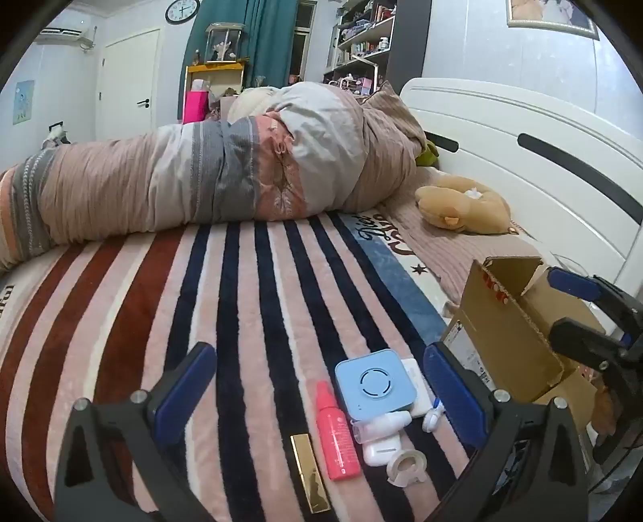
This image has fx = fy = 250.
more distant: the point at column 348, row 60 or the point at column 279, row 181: The point at column 348, row 60
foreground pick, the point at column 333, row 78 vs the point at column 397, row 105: The point at column 397, row 105
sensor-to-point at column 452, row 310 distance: 387 mm
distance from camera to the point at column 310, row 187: 543 mm
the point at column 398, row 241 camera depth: 589 mm
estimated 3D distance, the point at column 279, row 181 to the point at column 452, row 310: 456 mm
